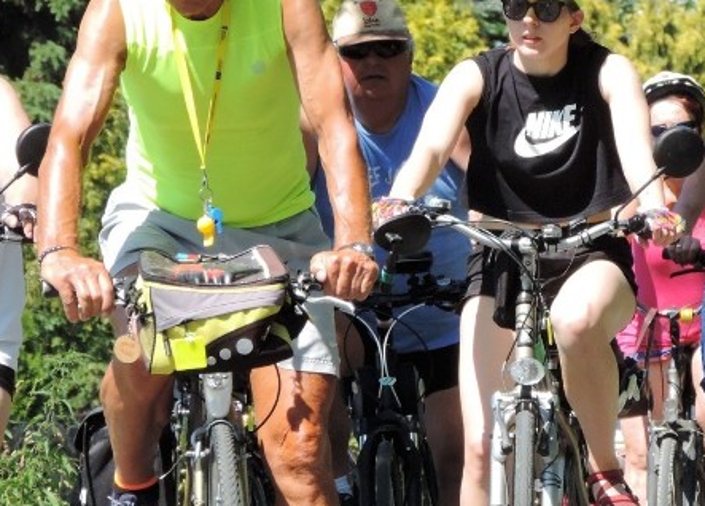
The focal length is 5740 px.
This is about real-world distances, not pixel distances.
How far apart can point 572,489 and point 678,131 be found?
2.02 m

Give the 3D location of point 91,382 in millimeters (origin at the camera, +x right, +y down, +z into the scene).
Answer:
(-1598, 794, 35230)

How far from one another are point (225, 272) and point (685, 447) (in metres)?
8.72

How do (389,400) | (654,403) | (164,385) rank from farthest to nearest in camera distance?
(654,403), (389,400), (164,385)

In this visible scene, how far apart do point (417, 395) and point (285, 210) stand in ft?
11.0

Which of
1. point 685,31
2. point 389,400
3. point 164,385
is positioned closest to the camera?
point 164,385

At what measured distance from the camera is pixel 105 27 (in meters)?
14.3

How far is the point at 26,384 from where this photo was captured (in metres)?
32.5

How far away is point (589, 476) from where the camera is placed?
17491 millimetres

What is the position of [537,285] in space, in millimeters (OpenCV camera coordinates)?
(530, 94, 16477)

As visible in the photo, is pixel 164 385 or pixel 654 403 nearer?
pixel 164 385

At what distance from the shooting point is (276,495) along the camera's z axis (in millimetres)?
14298

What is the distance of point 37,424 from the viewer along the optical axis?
2583 cm

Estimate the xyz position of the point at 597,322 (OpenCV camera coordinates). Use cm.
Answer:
(72, 20, 1685)

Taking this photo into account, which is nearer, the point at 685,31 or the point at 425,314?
the point at 425,314

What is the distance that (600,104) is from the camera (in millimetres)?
17331

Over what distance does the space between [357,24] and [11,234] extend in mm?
4296

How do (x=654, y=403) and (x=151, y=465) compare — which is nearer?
(x=151, y=465)

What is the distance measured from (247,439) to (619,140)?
10.1ft

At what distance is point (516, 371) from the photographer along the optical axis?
53.2 ft

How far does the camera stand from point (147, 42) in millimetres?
14371

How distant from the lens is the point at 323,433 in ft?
47.3

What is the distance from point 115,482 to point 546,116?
2707mm
